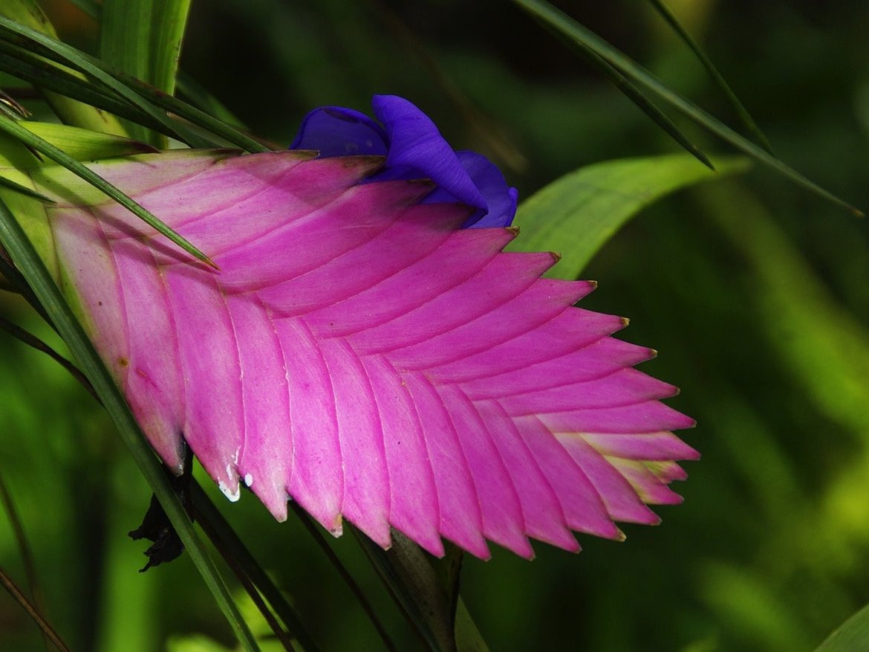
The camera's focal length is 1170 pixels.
Input: Compute the depth of point (425, 383) in camera coordinates. Measure in centimetres. Round it.
Output: 20 centimetres
Input: In three-dimensional space, how far apart are point (376, 202) and the curled purple petal at (412, 155)? Measure in centimetres. Round it.
Output: 1 centimetre
Input: How distant is point (146, 441) from point (425, 383)? Measure in centimetres. Round it.
Output: 5 centimetres
Input: Would the curled purple petal at (412, 155) be more than 10 centimetres from the camera in this shot? (yes/no)
Output: yes
Input: Range to point (361, 306)? Measure in centimetres. Round it.
Output: 20 centimetres
Input: From where this photo was taken, how far away is point (146, 441)? Measure in centimetres. Round it.
Output: 19 centimetres
Input: Looking at this photo, what's the depth of point (376, 202)? Measure in centimetres. Round it.
Output: 20 centimetres
